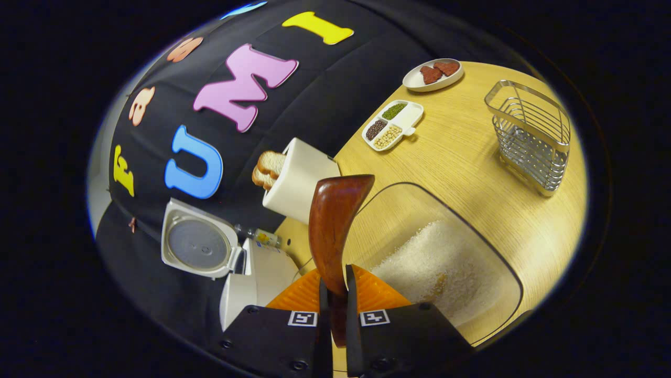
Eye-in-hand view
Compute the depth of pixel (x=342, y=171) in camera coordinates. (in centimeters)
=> I'd say 47.7 centimeters.
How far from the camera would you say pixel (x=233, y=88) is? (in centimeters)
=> Its depth is about 40.7 centimeters.
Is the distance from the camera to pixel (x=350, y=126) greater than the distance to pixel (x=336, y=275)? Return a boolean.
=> true
